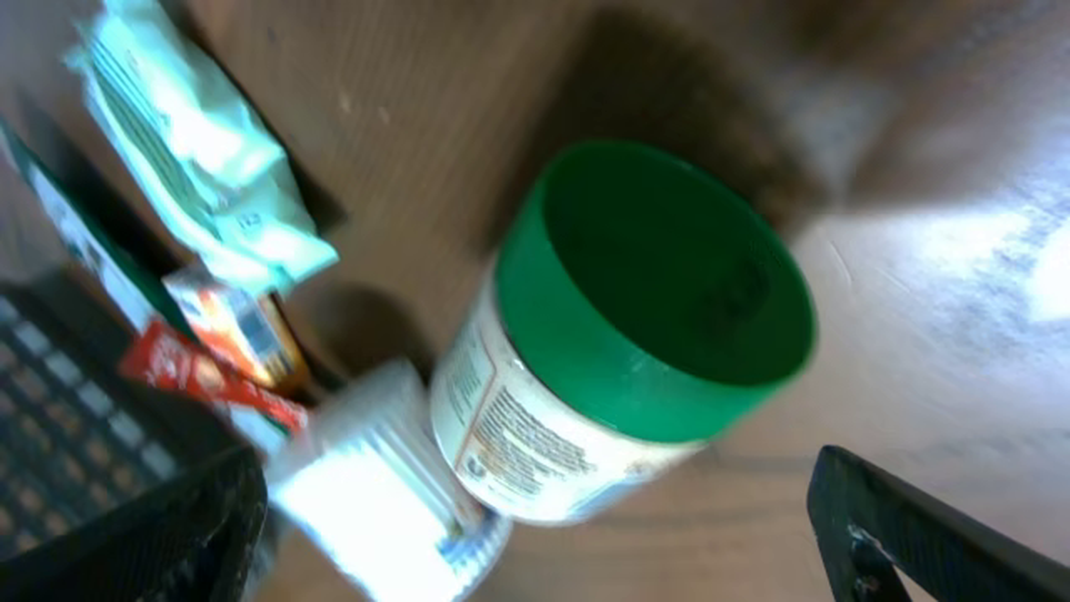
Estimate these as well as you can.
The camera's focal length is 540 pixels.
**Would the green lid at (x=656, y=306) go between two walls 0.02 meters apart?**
no

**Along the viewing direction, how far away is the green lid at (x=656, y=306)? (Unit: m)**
0.096 meters

